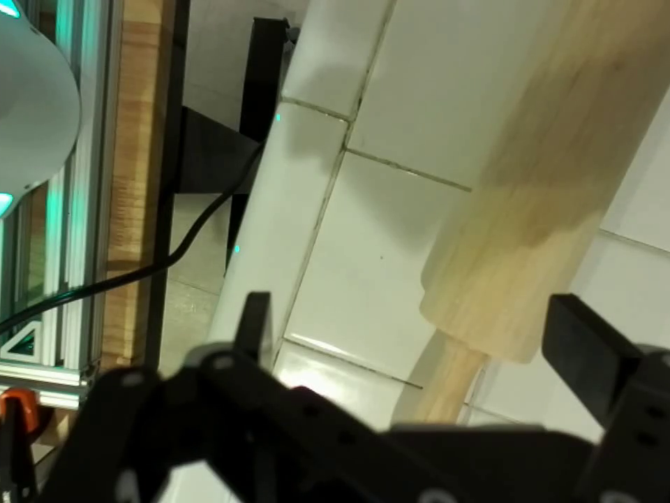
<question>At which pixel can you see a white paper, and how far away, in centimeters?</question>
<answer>This photo doesn't show any white paper.</answer>
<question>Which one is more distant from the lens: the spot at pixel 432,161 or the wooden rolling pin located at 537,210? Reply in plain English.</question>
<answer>I'd go with the spot at pixel 432,161.</answer>
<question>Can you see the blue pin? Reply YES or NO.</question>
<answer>NO</answer>
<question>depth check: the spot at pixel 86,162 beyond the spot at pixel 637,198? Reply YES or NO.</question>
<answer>YES</answer>
